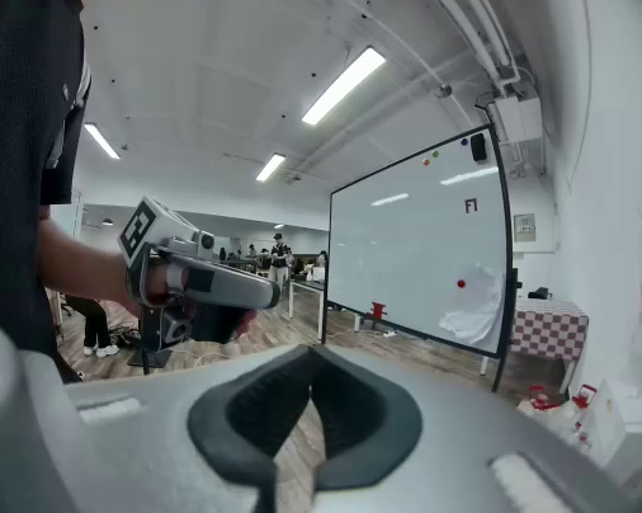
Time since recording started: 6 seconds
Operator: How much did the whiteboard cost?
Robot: The photo doesn't show what the whiteboard cost, so I can't tell.
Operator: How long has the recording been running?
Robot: It has been running for 6 seconds.
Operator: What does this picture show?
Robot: A gripper with dark jaws faces a large whiteboard in a white-walled room with a wooden floor, while a person on the left holds another gripper-like device and other people are in the background.
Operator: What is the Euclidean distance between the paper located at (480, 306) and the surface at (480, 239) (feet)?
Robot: ~0.8 ft
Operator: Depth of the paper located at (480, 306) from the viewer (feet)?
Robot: ~2.0 ft
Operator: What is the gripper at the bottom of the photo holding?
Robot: It isn't holding anything; there is only empty space between its dark jaws.
